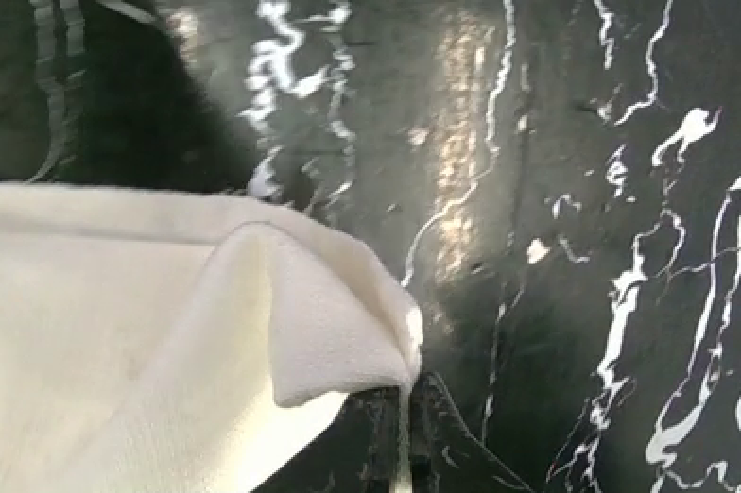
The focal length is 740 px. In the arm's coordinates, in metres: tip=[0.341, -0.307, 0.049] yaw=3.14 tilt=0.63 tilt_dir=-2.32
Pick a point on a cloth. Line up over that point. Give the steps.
Cloth: pixel (23, 342)
Going straight down, the gripper lands at: (345, 318)
Gap right in the picture ~ -0.068 m
Gap up in the picture ~ 0.012 m (measured in the arm's xy plane; from this camera angle, the point appears below the landing spot)
Picture right, in the arm's axes = (cos(yaw), sin(yaw)) = (cos(3.14), sin(3.14)) = (-1.000, 0.002)
Picture up, in the arm's axes = (-sin(yaw), cos(yaw)) = (-0.002, -1.000)
Move = gap right * picture right + gap up * picture up = -0.068 * (-1.000, 0.002) + 0.012 * (-0.002, -1.000) = (0.068, -0.012) m
New position = tip + move = (0.341, -0.307) + (0.068, -0.012) = (0.409, -0.319) m
Distance to move = sqrt(0.068**2 + (-0.012)**2) = 0.069 m
Lined up before the move (within 0.02 m)? 0.069 >= 0.02, so no
